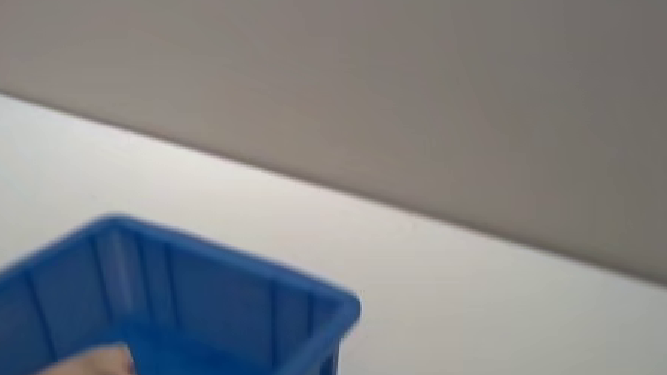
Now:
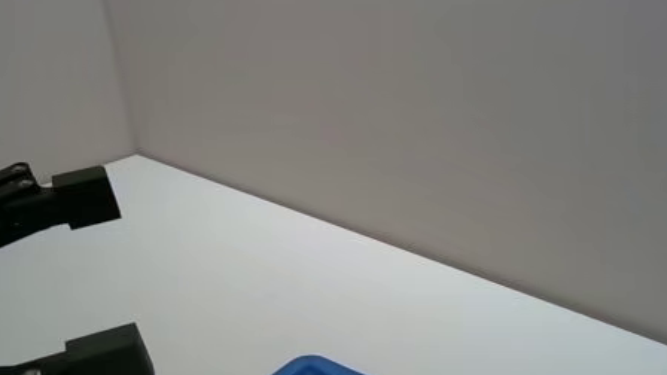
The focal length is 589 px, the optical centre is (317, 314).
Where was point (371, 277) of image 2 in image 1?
[190, 180]
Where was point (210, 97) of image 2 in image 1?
[17, 8]
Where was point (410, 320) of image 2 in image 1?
[225, 213]
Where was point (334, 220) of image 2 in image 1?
[155, 135]
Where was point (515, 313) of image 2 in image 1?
[321, 203]
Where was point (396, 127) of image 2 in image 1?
[206, 33]
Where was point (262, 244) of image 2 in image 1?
[81, 155]
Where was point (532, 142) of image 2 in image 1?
[325, 42]
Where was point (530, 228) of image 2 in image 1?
[331, 126]
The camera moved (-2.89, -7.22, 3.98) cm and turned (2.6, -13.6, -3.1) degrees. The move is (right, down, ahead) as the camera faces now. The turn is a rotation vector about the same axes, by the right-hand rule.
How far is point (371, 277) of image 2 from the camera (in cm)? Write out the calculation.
Match in image 1: (190, 180)
Lens distortion: small
With the camera's turn undone = (190, 180) rotated by (-2.6, 13.6, 3.1) degrees = (339, 208)
Shift in y = 208 − 277 = -69 px
Pixels from centre = 208 − 314 = -106 px
Depth = (focal length × move down − pixels from centre × move ahead) / shift = (589 × (-7.22) − (-106) × 3.98) / (-69) = (-4252.58 − (-421.88)) / (-69) = -3830.7 / (-69) = 55.5 cm
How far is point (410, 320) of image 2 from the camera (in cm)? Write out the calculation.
Match in image 1: (225, 213)
Lens distortion: small
With the camera's turn undone = (225, 213) rotated by (-2.6, 13.6, 3.1) degrees = (371, 240)
Shift in y = 240 − 320 = -80 px
Pixels from centre = 240 − 314 = -74 px
Depth = (focal length × move down − pixels from centre × move ahead) / shift = (589 × (-7.22) − (-74) × 3.98) / (-80) = (-4252.58 − (-294.52)) / (-80) = -3958.06 / (-80) = 49.5 cm
